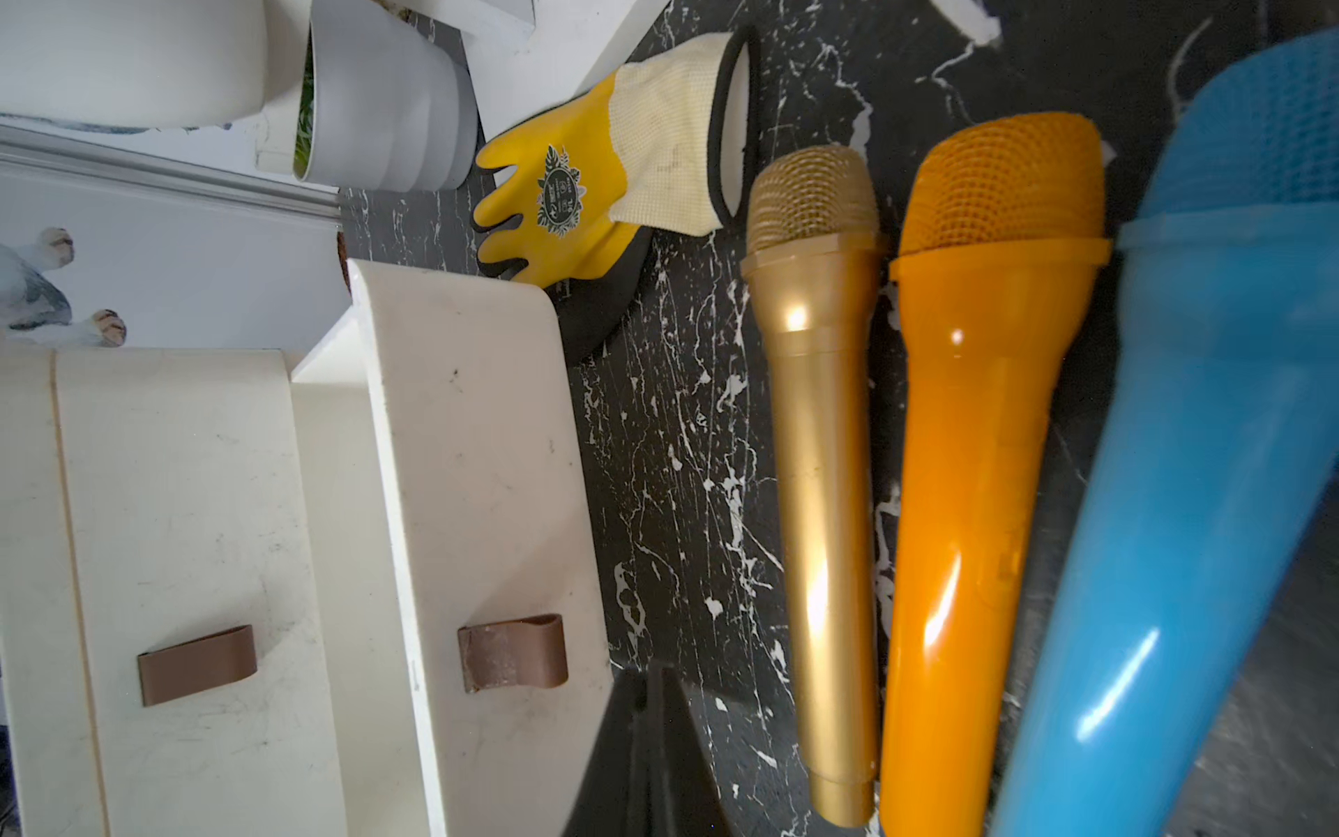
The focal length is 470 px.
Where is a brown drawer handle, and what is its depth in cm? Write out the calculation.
Position in the image: (211, 660)
Edge pixels: (190, 641), (204, 690)
Size in the image = √((204 - 190)² + (690 - 641)²) = 51 px
True size ≈ 2.0 cm
Depth = focal length · true size / size in the image = 470 · 2.0 / 51 = 18.4 cm
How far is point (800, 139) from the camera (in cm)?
19.4
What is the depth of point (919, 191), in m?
0.13
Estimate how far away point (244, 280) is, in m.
0.66
